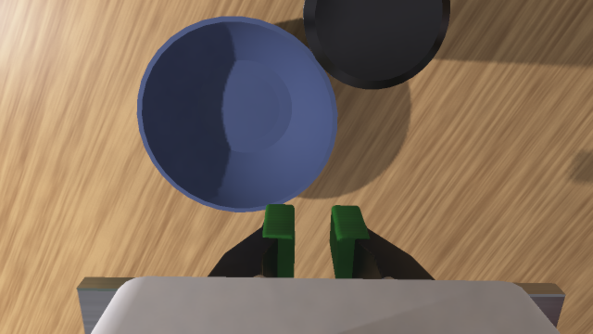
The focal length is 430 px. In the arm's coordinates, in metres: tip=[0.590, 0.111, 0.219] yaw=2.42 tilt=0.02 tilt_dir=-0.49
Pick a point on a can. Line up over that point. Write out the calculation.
Can: at (374, 38)
Spot straight below the gripper: (308, 137)
Error right in the image ≈ 0.020 m
Error up in the image ≈ 0.071 m
Image right, in the arm's axes = (cos(yaw), sin(yaw)) = (cos(2.42), sin(2.42)) = (-0.751, 0.661)
Image up, in the arm's axes = (-sin(yaw), cos(yaw)) = (-0.661, -0.751)
Move = error right × image right + error up × image up = 0.020 × (-0.751, 0.661) + 0.071 × (-0.661, -0.751) = (-0.062, -0.040) m
Target = tip + move = (0.590, 0.111) + (-0.062, -0.040) = (0.528, 0.071) m
Distance to move = √((-0.062)² + (-0.040)²) = 0.074 m
Lined up to begin with (within 0.02 m)? 0.074 ≥ 0.02, so no
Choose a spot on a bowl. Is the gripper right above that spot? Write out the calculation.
Bowl: at (236, 113)
Spot straight below the gripper: (308, 137)
Error right in the image ≈ -0.050 m
Error up in the image ≈ 0.011 m
Image right, in the arm's axes = (cos(yaw), sin(yaw)) = (cos(2.42), sin(2.42)) = (-0.751, 0.661)
Image up, in the arm's axes = (-sin(yaw), cos(yaw)) = (-0.661, -0.751)
Move = error right × image right + error up × image up = -0.050 × (-0.751, 0.661) + 0.011 × (-0.661, -0.751) = (0.030, -0.041) m
Target = tip + move = (0.590, 0.111) + (0.030, -0.041) = (0.620, 0.070) m
Distance to move = √(0.030² + (-0.041)²) = 0.051 m
Lined up (within 0.02 m)? 0.051 ≥ 0.02, so no
